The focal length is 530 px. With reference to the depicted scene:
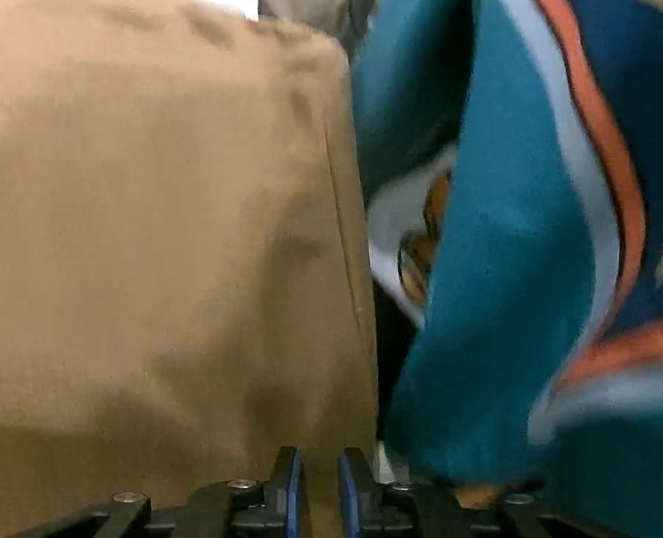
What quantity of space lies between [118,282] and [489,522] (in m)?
0.13

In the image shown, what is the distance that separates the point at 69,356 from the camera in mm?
144

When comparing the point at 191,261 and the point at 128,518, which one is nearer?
the point at 128,518

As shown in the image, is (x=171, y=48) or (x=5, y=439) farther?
(x=171, y=48)

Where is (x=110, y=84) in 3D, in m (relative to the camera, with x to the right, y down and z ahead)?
(-0.096, -0.083, 0.209)

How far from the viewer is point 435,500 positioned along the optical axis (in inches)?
3.41

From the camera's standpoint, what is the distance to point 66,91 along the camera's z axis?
0.20 meters

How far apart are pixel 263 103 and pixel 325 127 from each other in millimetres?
30

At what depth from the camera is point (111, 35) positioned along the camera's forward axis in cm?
23.4

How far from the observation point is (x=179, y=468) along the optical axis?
0.15 m

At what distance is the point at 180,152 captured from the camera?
19.8 centimetres

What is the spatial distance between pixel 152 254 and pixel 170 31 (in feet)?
0.49

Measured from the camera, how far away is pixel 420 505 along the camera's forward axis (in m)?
0.09

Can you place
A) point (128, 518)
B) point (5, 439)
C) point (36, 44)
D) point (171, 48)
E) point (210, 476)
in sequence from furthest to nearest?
1. point (171, 48)
2. point (36, 44)
3. point (210, 476)
4. point (5, 439)
5. point (128, 518)

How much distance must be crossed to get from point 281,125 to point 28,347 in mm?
134

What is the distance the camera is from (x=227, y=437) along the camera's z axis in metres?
0.16

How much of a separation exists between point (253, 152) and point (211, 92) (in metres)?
0.04

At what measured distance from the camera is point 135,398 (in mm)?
148

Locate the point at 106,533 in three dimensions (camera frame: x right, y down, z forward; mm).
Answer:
(-36, 40, 70)

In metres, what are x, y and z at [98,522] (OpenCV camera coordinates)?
(-0.040, 0.041, 0.075)

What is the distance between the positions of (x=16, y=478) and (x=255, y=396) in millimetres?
81

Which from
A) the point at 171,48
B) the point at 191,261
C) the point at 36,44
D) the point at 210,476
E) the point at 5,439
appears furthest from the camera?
the point at 171,48
